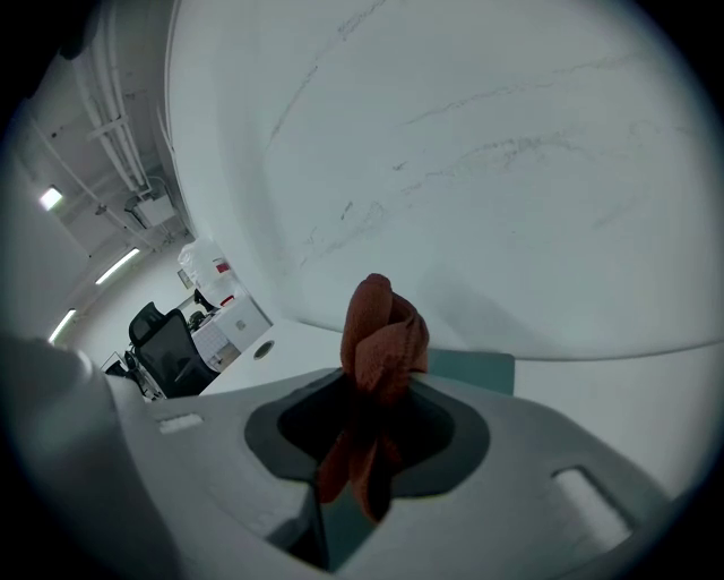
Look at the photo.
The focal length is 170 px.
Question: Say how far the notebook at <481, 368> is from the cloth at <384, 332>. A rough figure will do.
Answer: Somewhere around 11cm.

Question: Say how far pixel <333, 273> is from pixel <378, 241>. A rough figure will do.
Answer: Somewhere around 10cm.

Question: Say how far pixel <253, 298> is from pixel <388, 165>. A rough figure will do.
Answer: Somewhere around 120cm.

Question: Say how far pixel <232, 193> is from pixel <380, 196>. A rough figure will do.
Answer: Somewhere around 41cm.

